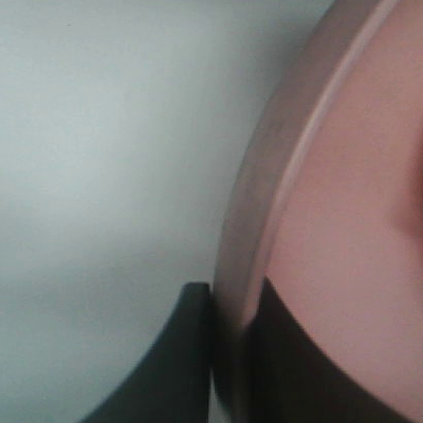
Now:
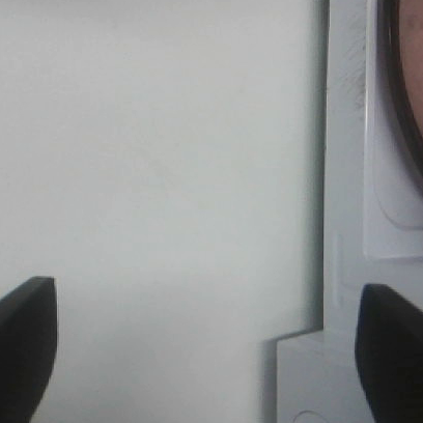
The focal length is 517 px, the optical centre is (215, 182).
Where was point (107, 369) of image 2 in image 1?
out of view
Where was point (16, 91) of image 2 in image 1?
out of view
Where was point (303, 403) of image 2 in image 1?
out of view
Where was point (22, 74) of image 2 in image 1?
out of view
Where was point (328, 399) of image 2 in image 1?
out of view
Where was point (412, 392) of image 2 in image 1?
on the gripper
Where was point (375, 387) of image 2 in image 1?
on the gripper
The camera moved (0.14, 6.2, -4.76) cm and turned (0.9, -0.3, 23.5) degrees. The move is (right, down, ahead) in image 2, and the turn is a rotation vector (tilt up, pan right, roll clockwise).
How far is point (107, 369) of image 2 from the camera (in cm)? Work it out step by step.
Same point in image 1: out of view, so can't triangulate
Estimated depth ≈ 23.8 cm
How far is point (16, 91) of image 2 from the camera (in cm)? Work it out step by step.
Same point in image 1: out of view, so can't triangulate
Estimated depth ≈ 22.4 cm
